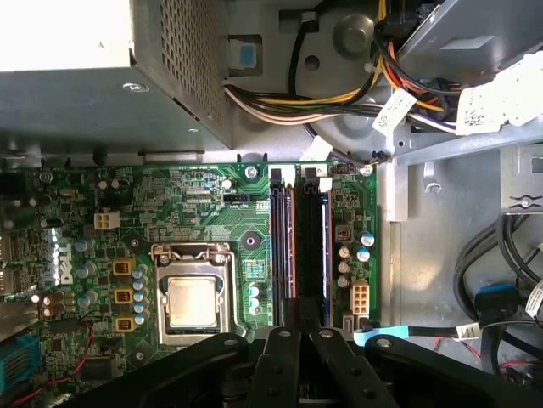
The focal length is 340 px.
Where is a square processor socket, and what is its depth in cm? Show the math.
Position in the image: (191, 308)
Edges: (190, 276), (192, 327)
Size in pixels = sqrt((192 - 190)^2 + (327 - 276)^2) = 51 px
Real size ≈ 3.3 cm
Depth = focal length * real size / size in pixels = 340 * 3.3 / 51 = 22.0 cm
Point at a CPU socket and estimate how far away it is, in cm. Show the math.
Position in the image: (193, 280)
Edges: (156, 294), (229, 294)
Size in pixels = 229 - 156 = 73 px
Real size ≈ 4.7 cm
Depth = focal length * real size / size in pixels = 340 * 4.7 / 73 = 21.9 cm
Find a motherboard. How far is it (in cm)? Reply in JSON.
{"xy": [138, 261], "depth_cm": 21.6}
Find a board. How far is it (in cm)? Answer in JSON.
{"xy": [165, 204], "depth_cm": 21.3}
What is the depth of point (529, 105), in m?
0.094
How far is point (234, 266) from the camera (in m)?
0.211
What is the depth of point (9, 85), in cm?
7.9
